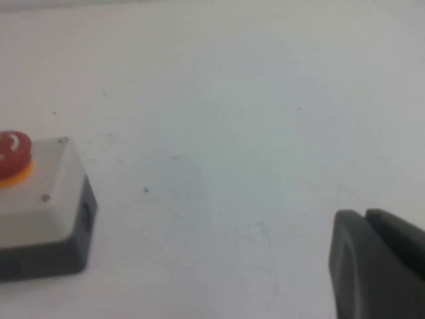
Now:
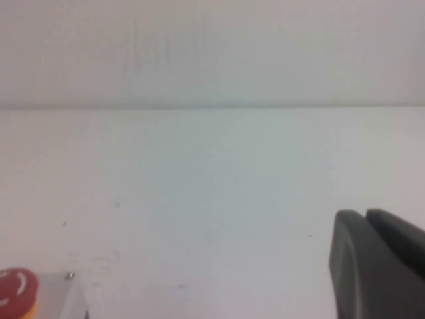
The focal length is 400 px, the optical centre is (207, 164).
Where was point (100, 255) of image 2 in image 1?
[95, 137]
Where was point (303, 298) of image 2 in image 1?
[292, 160]
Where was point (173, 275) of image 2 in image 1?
[167, 149]
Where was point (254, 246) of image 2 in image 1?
[245, 120]
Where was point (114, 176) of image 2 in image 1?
[102, 67]
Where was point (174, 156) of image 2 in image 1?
[163, 45]
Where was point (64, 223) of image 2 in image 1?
[56, 111]
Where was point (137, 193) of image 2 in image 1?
[127, 81]
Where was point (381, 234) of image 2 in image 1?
on the gripper
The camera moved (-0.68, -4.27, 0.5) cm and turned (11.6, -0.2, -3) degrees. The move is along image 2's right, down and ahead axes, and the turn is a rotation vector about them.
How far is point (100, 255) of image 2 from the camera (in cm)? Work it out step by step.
Match in image 1: (95, 137)
Lens distortion: small
Without the rotation = (95, 137) rotated by (-11.6, 0.2, 3) degrees = (95, 212)
Disparity in y = 212 − 255 = -43 px
Pixels from centre = 212 − 164 = 48 px
Depth = (focal length × move down − pixels from centre × move ahead) ÷ disparity = (400 × (-4.27) − 48 × 0.5) ÷ (-43) = (-1708 − 24) ÷ (-43) = -1732 ÷ (-43) = 40.3 cm
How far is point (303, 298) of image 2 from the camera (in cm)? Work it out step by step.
Match in image 1: (292, 160)
Lens distortion: small
Without the rotation = (292, 160) rotated by (-11.6, 0.2, 3) degrees = (293, 247)
Disparity in y = 247 − 298 = -51 px
Pixels from centre = 247 − 164 = 83 px
Depth = (focal length × move down − pixels from centre × move ahead) ÷ disparity = (400 × (-4.27) − 83 × 0.5) ÷ (-51) = (-1708 − 41.5) ÷ (-51) = -1749.5 ÷ (-51) = 34.3 cm
